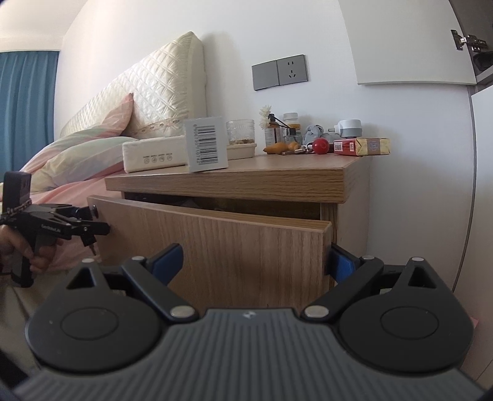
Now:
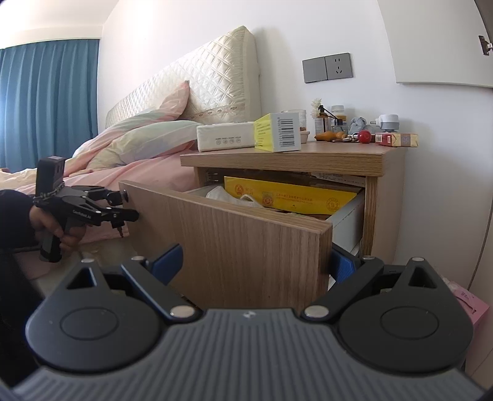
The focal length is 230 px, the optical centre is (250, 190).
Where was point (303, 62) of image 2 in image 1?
[253, 67]
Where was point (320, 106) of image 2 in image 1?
[271, 115]
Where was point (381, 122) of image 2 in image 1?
[341, 129]
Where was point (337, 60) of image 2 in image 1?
[291, 63]
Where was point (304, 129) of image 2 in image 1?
[252, 141]
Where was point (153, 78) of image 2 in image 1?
[102, 91]
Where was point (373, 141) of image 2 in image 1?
[331, 151]
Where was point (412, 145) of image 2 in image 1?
[382, 152]
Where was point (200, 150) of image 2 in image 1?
[127, 171]
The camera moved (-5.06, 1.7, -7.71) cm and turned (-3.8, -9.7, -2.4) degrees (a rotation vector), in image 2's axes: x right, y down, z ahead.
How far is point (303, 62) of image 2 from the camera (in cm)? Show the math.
Same point in image 1: (253, 67)
Lens distortion: too large to triangulate
Depth ≈ 68.4 cm
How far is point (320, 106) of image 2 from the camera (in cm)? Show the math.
Same point in image 1: (271, 115)
Lens distortion: too large to triangulate
Depth ≈ 62.4 cm
